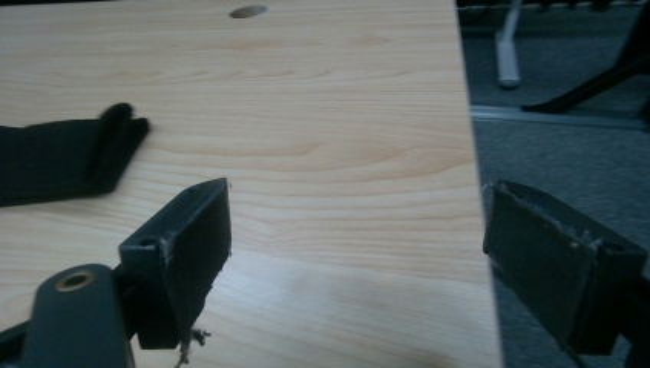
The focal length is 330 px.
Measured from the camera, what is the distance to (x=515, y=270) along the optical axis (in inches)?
3.29

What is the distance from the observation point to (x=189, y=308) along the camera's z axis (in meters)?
0.074

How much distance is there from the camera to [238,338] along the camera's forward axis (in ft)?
0.435

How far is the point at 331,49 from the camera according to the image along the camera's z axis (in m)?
0.315

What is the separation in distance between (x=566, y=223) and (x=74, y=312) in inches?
3.70

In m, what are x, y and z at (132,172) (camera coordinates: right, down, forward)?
(-0.125, -0.007, 0.216)

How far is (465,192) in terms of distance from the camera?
0.174 metres

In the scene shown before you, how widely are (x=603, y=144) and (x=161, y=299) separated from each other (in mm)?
1334

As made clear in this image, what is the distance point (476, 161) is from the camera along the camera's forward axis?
182mm

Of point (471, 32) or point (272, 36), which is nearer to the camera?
point (272, 36)

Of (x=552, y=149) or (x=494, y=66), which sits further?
(x=494, y=66)

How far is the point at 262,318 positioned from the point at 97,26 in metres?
0.508

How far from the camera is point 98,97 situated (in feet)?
0.981

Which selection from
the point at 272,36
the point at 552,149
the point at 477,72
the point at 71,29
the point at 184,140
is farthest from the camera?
the point at 477,72

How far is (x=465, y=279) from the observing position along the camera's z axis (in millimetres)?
140

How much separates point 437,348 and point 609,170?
114.7 centimetres

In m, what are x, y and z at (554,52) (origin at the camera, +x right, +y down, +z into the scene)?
(1.035, -0.589, 1.489)

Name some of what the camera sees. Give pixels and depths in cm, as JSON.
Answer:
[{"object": "sock", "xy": [65, 160], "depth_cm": 21.3}]
